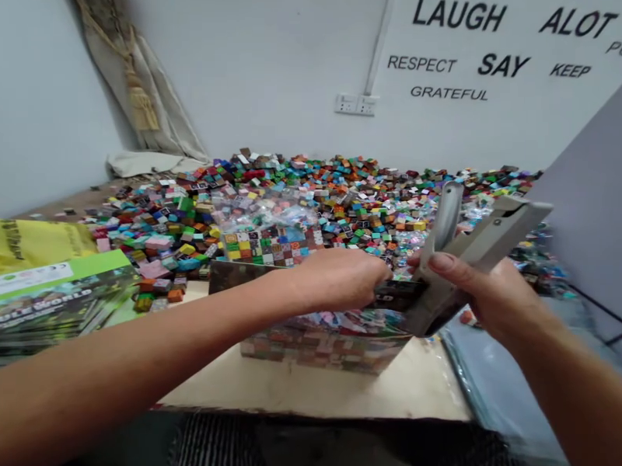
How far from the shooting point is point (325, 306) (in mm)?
171

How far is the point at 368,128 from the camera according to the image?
1159 millimetres

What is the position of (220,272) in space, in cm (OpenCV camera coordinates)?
(-9.1, 5.3, 24.5)

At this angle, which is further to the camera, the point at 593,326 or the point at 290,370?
the point at 593,326

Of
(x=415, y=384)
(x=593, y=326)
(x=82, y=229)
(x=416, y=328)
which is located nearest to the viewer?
(x=416, y=328)

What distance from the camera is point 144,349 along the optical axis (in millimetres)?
127

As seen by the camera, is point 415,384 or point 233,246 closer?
point 415,384

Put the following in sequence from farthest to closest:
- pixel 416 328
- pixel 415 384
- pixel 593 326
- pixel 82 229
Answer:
1. pixel 82 229
2. pixel 593 326
3. pixel 415 384
4. pixel 416 328

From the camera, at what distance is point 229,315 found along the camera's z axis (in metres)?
0.144

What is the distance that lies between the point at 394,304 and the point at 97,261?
476mm

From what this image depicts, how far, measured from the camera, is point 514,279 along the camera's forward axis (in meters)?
0.183

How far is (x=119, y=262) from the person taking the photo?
1.356ft

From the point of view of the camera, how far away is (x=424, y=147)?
1201 mm

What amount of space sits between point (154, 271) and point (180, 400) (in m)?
0.284

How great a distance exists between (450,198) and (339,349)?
0.265 meters

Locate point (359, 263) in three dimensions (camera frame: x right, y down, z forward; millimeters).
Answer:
(41, 34, 204)

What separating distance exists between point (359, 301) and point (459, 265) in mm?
82

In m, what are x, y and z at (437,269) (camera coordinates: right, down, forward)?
(0.092, 0.036, 0.178)

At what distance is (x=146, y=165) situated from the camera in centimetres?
109.7

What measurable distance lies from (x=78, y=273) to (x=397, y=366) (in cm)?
52.7

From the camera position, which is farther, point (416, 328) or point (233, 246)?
point (233, 246)

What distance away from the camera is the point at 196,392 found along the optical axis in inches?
11.80

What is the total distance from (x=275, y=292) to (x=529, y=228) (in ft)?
0.577
